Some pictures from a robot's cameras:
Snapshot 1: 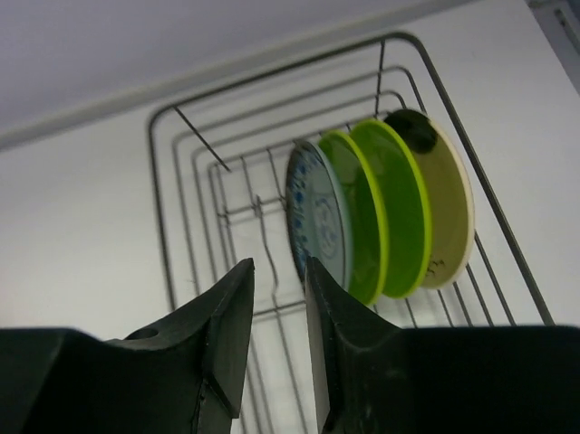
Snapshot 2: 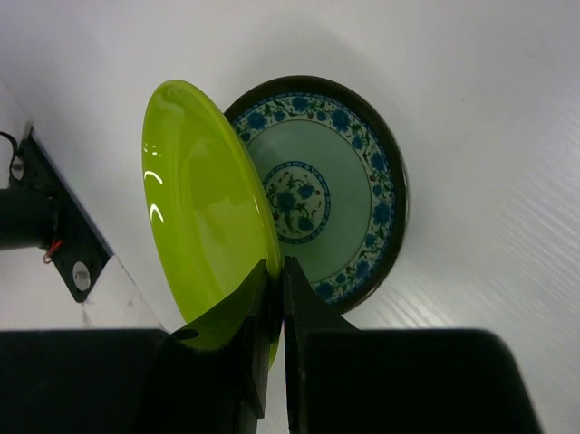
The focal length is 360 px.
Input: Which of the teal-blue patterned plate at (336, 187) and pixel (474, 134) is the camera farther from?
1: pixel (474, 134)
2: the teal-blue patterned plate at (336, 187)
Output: 2
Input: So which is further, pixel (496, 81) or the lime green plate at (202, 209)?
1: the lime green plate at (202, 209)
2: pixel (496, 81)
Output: 1
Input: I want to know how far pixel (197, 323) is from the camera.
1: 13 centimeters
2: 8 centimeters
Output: 2
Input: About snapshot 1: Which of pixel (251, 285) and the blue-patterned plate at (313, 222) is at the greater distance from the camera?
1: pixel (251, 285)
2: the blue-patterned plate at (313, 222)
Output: 2
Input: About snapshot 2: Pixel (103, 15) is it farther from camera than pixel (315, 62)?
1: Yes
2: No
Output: 1
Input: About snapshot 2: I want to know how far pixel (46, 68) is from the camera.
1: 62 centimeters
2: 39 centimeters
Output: 2
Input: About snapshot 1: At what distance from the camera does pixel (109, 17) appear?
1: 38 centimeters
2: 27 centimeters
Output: 1
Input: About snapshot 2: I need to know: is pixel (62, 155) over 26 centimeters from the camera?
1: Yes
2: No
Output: 1
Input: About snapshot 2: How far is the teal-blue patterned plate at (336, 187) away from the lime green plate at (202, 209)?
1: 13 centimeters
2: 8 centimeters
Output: 2
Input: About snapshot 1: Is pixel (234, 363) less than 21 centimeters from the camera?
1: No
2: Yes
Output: 2
